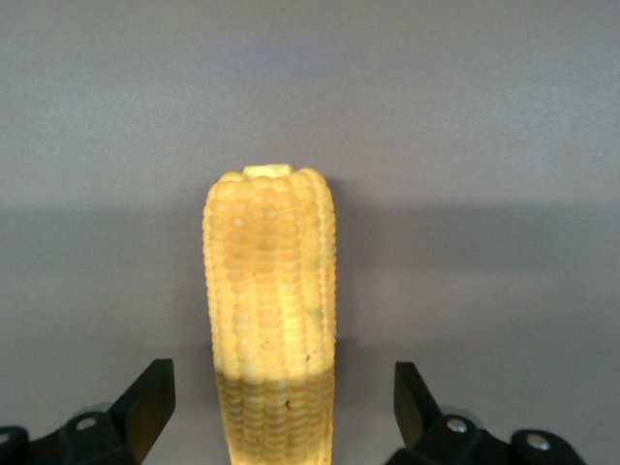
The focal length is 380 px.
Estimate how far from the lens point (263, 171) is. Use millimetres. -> Around 134 mm
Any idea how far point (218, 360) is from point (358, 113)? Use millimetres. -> Around 116 mm
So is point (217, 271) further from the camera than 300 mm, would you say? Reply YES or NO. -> NO
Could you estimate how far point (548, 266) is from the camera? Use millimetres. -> Around 171 mm
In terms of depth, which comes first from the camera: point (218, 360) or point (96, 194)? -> Point (218, 360)
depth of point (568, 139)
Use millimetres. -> Around 162 mm
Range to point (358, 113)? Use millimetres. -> Around 161 mm
